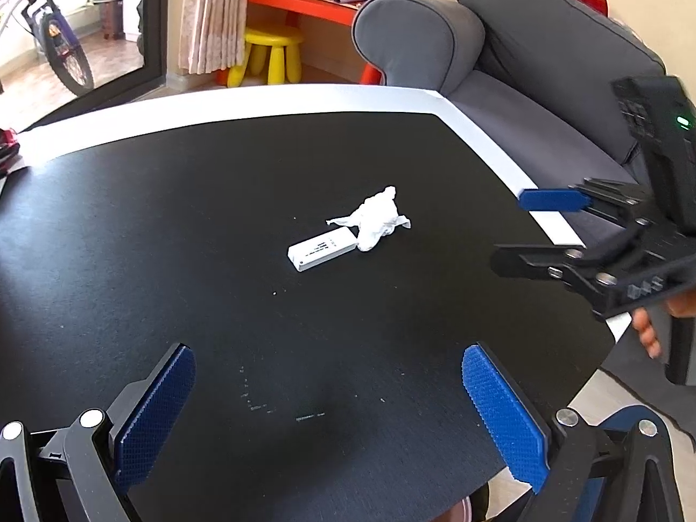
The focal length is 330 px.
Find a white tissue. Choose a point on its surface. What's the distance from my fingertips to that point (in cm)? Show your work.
Where the fingertips would meet: at (329, 344), depth ≈ 13.1 cm
White tissue: at (374, 219), depth ≈ 27.2 cm
Ahead = object depth − fingertip depth = 27.2 − 13.1 = 14.1 cm
Right of the fingertips ≈ 3.7 cm
Down from the fingertips ≈ -6.7 cm
Distance = √(ahead² + right² + down²) = √(14.1² + 3.7² + (-6.7)²) = 16.0 cm
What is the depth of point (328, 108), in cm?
43.3
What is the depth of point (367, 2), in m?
0.53
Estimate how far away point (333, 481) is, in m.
0.17
